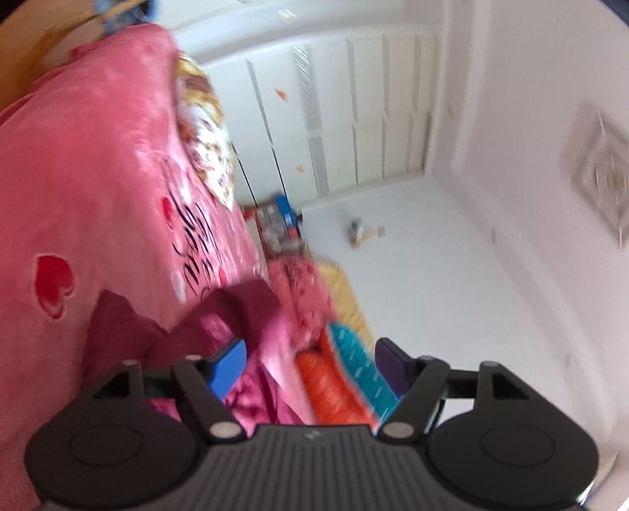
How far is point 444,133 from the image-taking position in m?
2.53

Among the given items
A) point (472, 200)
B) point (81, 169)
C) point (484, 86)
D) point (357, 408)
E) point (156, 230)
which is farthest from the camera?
point (472, 200)

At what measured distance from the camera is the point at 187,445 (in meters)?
0.05

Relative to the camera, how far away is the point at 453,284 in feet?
7.69

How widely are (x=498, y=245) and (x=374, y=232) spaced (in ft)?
4.04

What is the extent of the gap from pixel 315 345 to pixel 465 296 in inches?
56.05

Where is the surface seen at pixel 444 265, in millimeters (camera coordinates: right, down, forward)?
(1148, -106, 2459)

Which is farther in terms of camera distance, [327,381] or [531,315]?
[531,315]

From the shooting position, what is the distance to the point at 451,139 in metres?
2.48

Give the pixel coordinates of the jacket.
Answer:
(236, 315)

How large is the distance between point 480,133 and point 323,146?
1.47m

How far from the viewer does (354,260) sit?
2590 millimetres

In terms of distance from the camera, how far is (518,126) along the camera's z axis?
1672 mm

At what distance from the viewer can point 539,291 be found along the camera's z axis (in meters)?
1.98

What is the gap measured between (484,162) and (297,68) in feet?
5.95

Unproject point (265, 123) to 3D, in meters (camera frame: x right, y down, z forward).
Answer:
(-0.412, -1.267, 2.169)

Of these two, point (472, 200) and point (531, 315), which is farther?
point (472, 200)

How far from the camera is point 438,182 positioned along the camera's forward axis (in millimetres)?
2987
